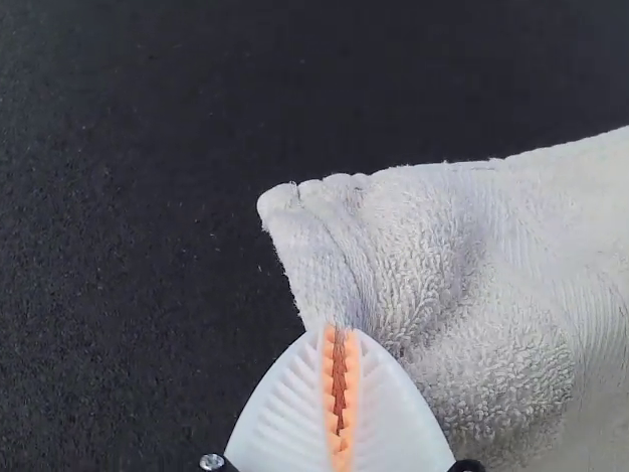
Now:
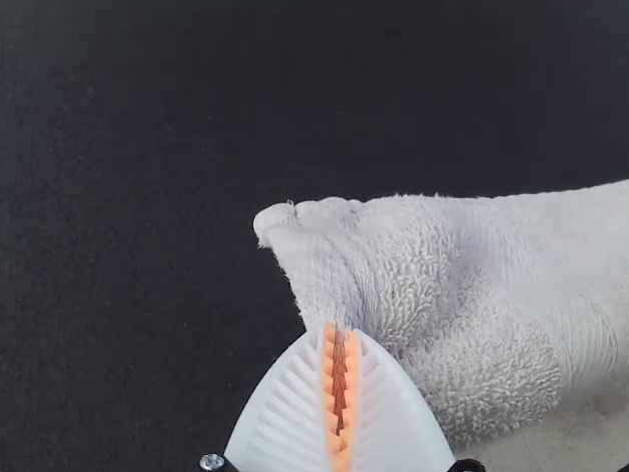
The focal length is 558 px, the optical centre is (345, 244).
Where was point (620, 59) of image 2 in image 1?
out of view
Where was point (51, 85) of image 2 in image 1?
[56, 168]
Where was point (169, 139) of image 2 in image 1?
[217, 260]
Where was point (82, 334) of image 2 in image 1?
out of view
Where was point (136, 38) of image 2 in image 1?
[161, 108]
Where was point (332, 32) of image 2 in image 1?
[409, 108]
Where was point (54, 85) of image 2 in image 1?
[60, 169]
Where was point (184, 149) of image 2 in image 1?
[238, 276]
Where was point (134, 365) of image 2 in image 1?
out of view
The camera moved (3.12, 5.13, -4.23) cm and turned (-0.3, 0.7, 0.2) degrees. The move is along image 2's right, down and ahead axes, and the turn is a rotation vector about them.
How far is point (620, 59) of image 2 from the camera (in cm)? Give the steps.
Match in image 1: out of view, so can't triangulate
Depth: about 29.7 cm
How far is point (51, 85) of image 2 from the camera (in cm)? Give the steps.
Match in image 1: (56, 168)
Lens distortion: too large to triangulate
Depth: about 23.9 cm
